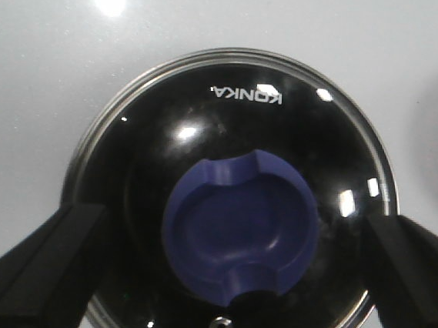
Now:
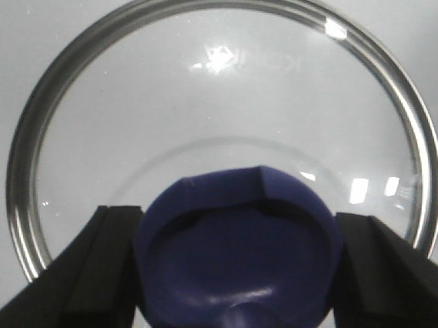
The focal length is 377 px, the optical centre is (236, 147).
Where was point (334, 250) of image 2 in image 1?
on the gripper
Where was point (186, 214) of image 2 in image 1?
on the gripper
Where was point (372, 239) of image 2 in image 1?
on the gripper
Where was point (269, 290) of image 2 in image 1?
moved
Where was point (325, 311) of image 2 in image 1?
on the gripper
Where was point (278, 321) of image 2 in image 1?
on the gripper
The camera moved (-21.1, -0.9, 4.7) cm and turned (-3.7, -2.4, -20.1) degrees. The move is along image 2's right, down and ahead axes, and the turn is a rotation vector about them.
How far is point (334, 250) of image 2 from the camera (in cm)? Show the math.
In image 1: it moves with the camera, so can't triangulate
Estimated depth ≈ 9.1 cm
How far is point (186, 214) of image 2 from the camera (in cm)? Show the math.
In image 1: it moves with the camera, so can't triangulate
Estimated depth ≈ 8.7 cm
